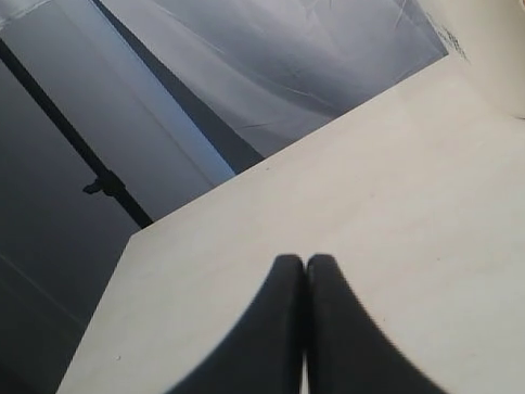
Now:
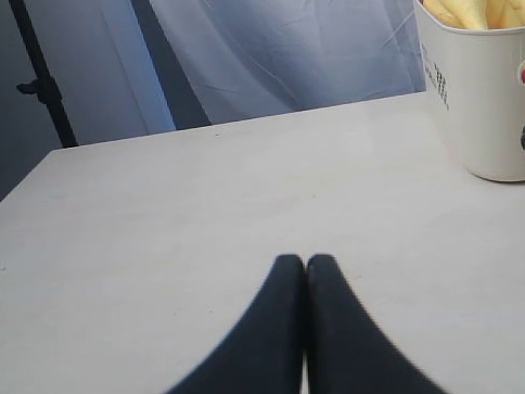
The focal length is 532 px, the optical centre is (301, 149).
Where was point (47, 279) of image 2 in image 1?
[158, 355]
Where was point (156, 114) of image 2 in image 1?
[215, 168]
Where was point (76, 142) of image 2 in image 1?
[151, 220]
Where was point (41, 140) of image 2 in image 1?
[121, 229]
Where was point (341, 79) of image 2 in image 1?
[368, 72]
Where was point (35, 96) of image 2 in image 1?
[101, 192]
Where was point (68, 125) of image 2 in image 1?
[139, 207]
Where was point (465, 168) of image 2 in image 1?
[510, 115]
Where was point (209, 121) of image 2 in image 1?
[263, 156]
